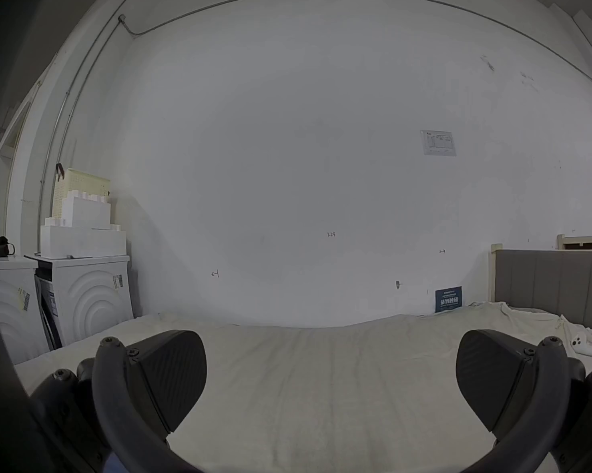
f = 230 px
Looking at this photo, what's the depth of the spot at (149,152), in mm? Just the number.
1309
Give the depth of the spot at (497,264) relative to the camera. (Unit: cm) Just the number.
89.8
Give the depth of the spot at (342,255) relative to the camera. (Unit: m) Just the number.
1.131
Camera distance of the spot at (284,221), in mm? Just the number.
1173
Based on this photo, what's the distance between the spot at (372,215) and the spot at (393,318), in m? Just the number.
0.553
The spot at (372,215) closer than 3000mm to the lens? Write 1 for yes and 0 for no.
1
